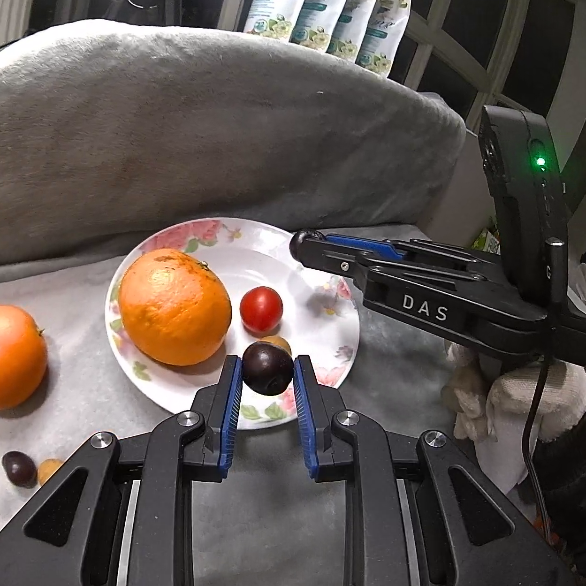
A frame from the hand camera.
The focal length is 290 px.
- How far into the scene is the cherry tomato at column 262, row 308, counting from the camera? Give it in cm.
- The distance from the camera to the cherry tomato at column 262, row 308 is 19.4 cm.
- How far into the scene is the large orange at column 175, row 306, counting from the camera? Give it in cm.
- The distance from the camera to the large orange at column 175, row 306 is 14.0 cm.
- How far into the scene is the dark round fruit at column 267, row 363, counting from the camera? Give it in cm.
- The distance from the camera to the dark round fruit at column 267, row 363 is 11.2 cm.
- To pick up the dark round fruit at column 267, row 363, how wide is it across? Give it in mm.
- For the dark round fruit at column 267, row 363, the width is 21 mm.
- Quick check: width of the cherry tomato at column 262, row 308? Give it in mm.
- Side to side, the width of the cherry tomato at column 262, row 308 is about 30 mm.
